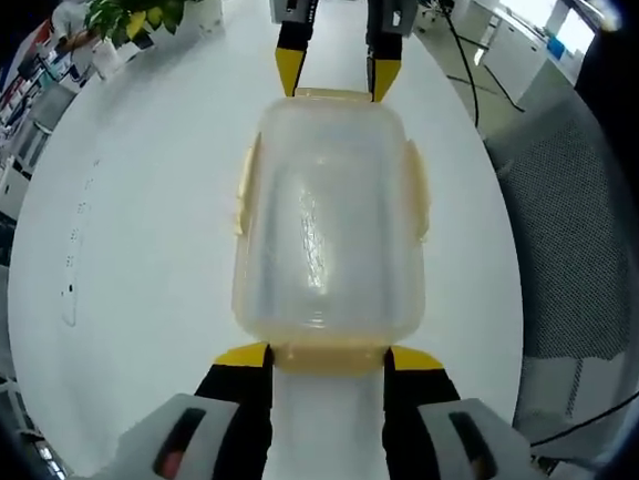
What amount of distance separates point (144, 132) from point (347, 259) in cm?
34.7

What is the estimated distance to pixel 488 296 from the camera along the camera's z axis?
0.19 metres

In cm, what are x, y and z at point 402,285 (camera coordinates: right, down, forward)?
(6.3, 3.5, 17.0)

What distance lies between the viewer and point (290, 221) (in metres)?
0.18

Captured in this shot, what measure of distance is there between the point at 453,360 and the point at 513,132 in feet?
0.96

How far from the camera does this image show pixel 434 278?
0.19 meters

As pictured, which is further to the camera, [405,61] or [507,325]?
[405,61]

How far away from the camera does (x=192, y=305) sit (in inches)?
7.34

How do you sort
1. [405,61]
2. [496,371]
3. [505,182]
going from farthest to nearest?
[405,61]
[505,182]
[496,371]

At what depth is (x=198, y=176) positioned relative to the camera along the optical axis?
0.739ft

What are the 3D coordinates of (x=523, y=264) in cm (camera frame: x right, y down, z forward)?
(26.5, 3.3, 21.9)

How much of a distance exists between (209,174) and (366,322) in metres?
0.21

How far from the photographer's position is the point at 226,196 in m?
0.22

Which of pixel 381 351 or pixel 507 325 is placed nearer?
pixel 381 351

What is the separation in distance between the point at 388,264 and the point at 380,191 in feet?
0.20

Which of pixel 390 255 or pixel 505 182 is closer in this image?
pixel 390 255

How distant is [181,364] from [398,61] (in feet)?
1.02

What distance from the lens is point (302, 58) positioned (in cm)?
13.1

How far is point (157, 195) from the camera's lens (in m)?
0.22

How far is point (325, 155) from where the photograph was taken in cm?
20.1

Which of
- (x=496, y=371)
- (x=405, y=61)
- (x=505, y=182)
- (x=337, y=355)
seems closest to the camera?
(x=337, y=355)

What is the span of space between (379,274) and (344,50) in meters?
0.37

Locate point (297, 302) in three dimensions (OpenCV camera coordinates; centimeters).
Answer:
(-1.6, 4.4, 16.3)
